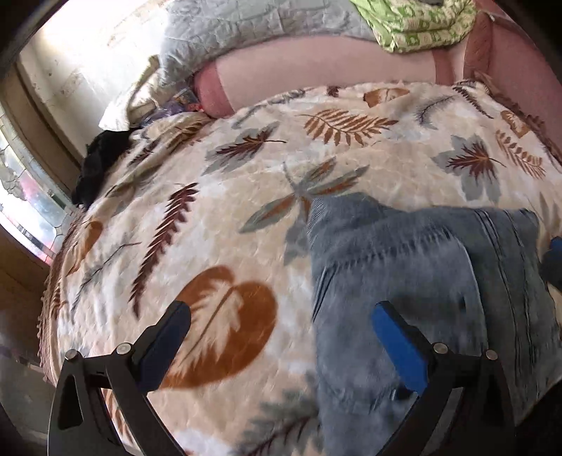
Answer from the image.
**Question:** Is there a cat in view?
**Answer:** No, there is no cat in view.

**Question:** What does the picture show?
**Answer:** Two black grippers with blue pads reach over a cream, leaf-patterned blanket with a dark grey denim-like garment on it, and more folded fabrics lie behind.

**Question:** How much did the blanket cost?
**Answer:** Can't tell from the photo.

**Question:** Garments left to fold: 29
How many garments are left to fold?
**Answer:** There are 29 garments left to fold.

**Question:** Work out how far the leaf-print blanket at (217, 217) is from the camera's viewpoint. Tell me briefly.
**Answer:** About 10.5 inches from the camera.

